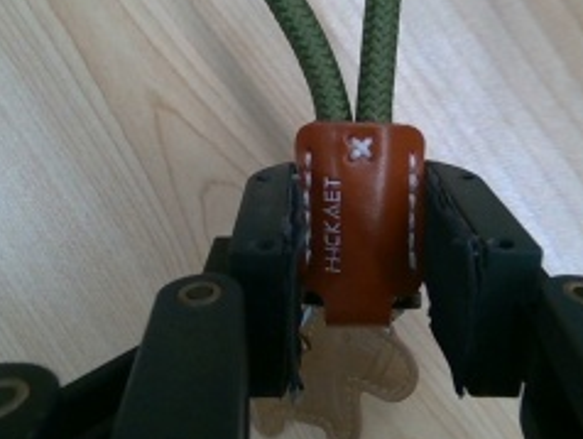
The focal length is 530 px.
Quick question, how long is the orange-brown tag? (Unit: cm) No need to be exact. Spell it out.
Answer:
four centimetres
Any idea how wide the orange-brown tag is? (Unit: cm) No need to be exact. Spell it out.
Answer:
two centimetres
